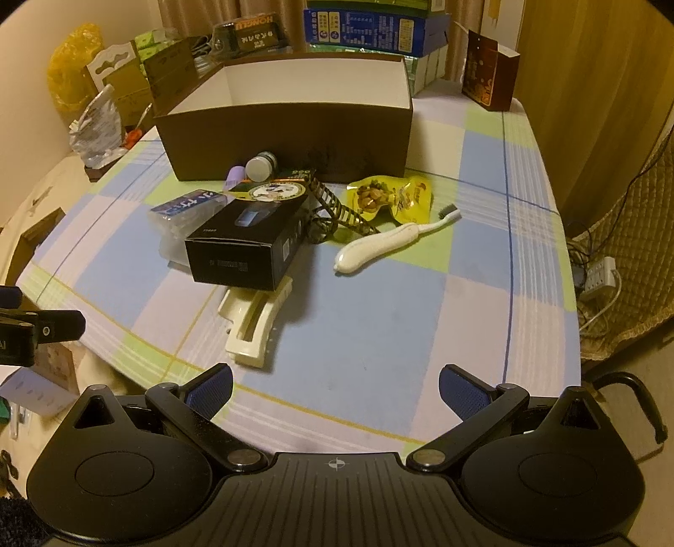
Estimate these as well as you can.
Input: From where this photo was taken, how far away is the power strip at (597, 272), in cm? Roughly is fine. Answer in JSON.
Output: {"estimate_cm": 57}
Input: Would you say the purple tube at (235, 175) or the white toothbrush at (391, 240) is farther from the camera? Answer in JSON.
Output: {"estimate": "purple tube"}
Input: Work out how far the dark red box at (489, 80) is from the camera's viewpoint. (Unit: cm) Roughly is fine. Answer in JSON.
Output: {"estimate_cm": 49}
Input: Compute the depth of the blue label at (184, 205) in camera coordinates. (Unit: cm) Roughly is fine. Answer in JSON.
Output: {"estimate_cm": 30}
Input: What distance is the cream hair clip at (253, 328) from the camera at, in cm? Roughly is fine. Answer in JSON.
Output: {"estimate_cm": 27}
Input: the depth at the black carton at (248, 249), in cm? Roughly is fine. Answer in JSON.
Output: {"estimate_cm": 24}
